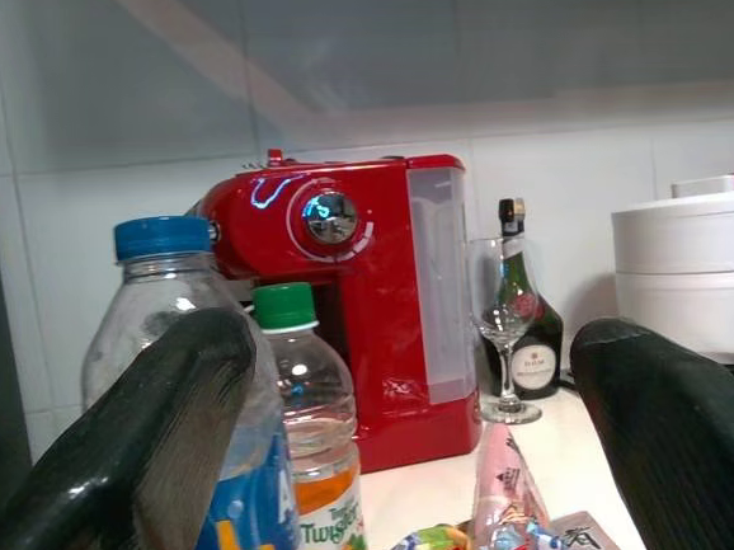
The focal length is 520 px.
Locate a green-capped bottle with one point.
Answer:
(302, 408)

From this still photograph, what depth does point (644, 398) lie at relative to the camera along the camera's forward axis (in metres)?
0.075

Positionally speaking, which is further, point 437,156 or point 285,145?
point 285,145

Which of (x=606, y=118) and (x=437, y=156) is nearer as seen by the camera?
(x=437, y=156)

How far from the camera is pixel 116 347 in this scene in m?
0.151

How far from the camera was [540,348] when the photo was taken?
60.3cm

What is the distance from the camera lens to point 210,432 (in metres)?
0.079

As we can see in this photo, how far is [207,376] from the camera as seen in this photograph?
0.250 feet

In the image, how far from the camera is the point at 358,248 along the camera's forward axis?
0.457 meters

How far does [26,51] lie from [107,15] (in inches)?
3.81

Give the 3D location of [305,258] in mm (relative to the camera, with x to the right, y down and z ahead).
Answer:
(-54, -14, 447)

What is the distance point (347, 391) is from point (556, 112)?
65.2cm

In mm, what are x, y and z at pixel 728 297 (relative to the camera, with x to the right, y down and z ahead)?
(351, 22, 497)

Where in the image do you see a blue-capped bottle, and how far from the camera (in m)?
(246, 499), 0.148 m

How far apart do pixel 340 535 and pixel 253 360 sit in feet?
0.585

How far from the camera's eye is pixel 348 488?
24.8 centimetres

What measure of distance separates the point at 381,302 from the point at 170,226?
12.29 inches

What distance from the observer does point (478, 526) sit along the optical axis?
0.752 feet

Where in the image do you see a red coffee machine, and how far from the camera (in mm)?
(346, 295), 464 mm

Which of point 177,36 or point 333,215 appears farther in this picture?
point 177,36

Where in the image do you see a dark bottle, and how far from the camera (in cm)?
(523, 318), 58.6 cm
